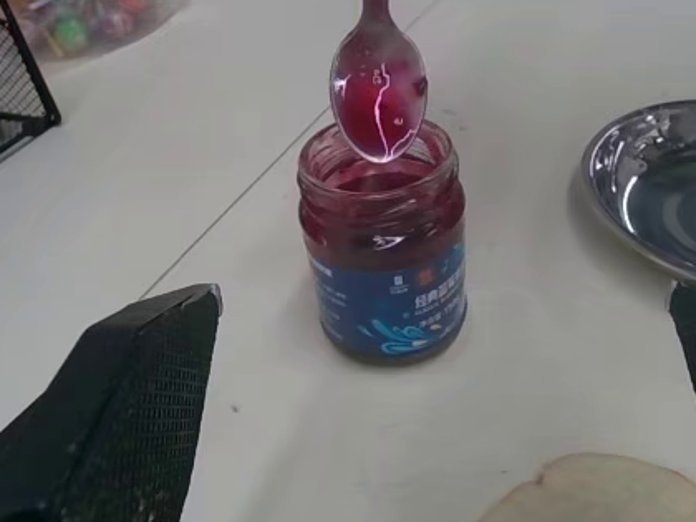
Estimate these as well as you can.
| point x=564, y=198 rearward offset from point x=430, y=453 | 0.089 m. |
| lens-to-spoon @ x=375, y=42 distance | 0.179 m. |
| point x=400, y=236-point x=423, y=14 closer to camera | Point x=400, y=236. |
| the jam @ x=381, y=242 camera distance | 0.199 m. |
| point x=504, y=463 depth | 0.207 m. |
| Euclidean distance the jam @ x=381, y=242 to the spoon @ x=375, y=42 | 0.059 m. |
